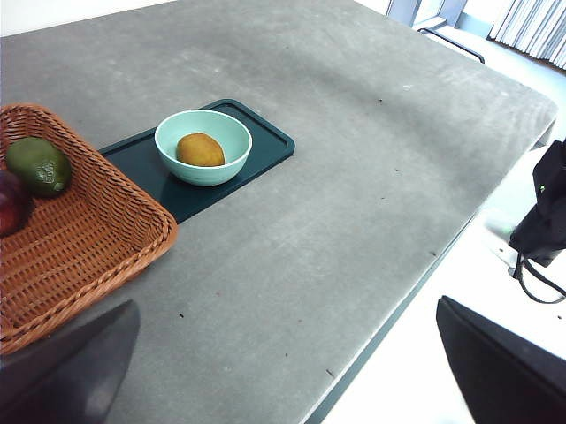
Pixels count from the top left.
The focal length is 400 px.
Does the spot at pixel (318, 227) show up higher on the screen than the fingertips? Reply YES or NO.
YES.
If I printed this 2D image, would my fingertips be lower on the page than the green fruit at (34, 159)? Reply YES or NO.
YES.
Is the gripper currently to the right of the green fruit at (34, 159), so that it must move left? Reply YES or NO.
YES
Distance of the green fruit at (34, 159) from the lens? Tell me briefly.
The green fruit at (34, 159) is at a depth of 17.1 in.
